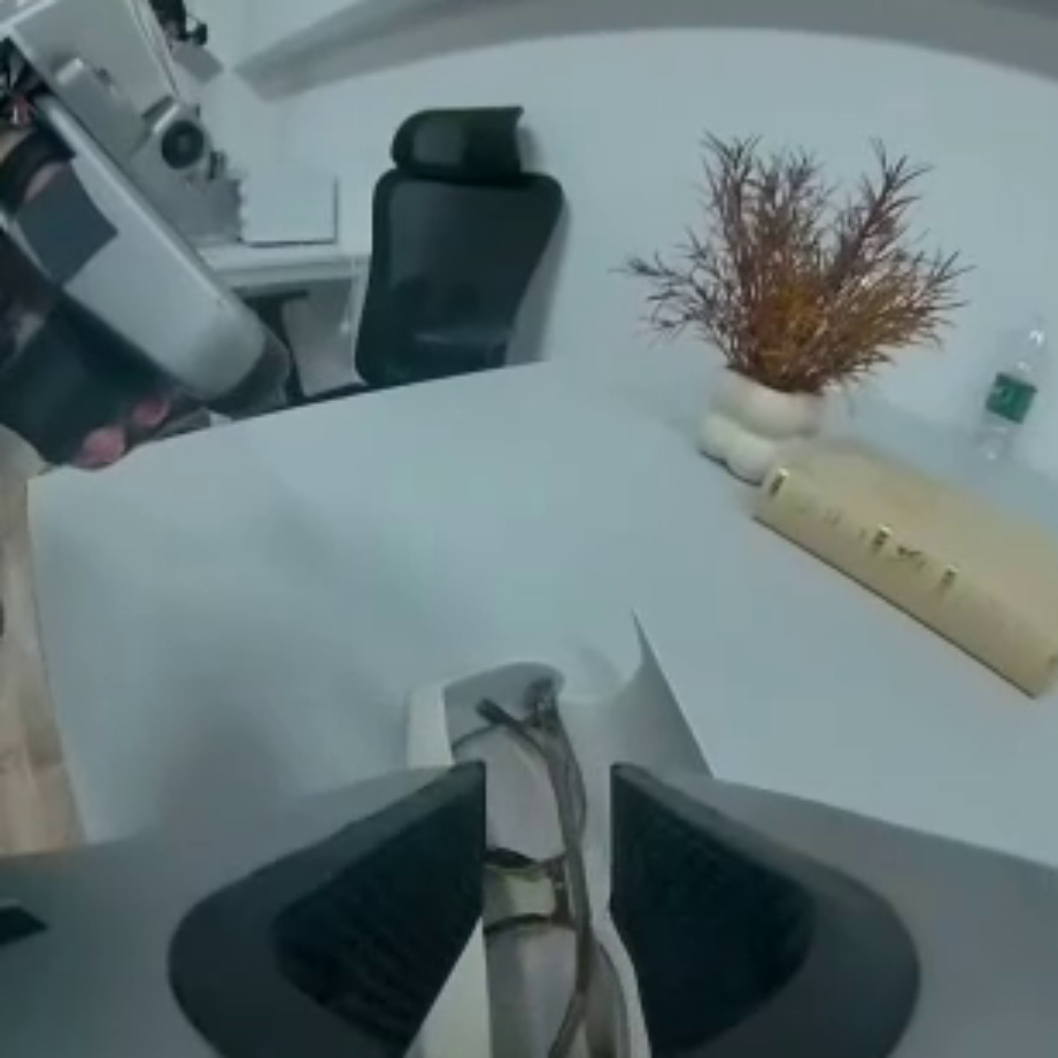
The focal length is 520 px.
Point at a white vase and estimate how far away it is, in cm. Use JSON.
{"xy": [746, 422], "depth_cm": 40.1}
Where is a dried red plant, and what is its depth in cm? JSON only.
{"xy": [808, 287], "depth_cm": 32.0}
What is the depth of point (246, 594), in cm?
23.9
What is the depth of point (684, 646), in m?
0.25
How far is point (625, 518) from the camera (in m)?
0.35
